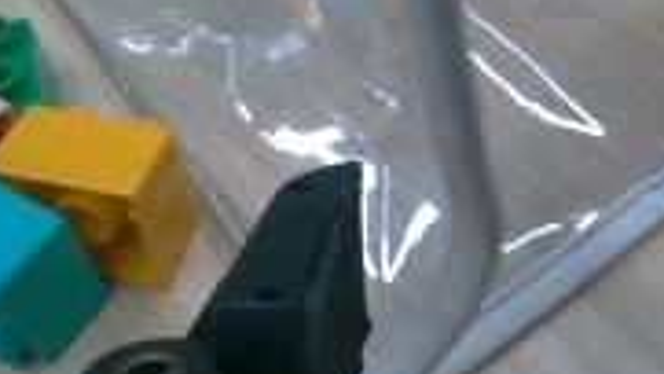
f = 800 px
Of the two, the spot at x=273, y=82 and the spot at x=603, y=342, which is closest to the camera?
spot at x=603, y=342
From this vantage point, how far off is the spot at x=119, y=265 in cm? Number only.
18.6
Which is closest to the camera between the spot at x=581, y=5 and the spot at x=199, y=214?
spot at x=199, y=214
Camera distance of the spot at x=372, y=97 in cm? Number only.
21.7
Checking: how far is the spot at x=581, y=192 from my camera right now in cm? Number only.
19.4
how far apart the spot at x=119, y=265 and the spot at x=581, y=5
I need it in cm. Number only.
14.9
